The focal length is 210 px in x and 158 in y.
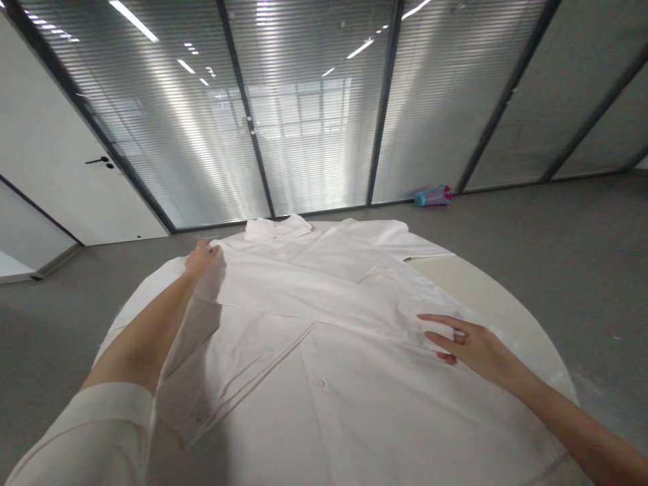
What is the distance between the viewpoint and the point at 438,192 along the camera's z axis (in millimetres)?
2390

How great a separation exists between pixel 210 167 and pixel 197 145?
0.411m

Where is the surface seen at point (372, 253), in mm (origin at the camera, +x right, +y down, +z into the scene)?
(120, 36, 570)

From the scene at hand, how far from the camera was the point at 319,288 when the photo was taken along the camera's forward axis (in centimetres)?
45.9

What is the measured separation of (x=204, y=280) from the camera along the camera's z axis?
1.490 feet

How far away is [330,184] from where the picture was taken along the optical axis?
6.084 m

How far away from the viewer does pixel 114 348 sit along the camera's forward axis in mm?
229

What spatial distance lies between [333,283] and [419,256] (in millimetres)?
248

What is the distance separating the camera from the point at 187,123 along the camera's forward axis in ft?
8.758

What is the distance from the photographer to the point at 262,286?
45.9 cm

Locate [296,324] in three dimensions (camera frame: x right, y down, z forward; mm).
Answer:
(-50, 194, 382)

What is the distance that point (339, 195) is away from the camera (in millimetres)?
6021

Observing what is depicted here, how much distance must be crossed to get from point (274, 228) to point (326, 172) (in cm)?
647.9

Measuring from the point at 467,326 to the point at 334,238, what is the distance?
14.83 inches

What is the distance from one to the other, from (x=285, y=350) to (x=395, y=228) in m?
0.531

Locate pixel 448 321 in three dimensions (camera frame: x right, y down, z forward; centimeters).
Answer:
(18.4, 15.7, 35.6)

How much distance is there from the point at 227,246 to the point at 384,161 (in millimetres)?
2171

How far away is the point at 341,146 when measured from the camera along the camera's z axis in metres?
7.100
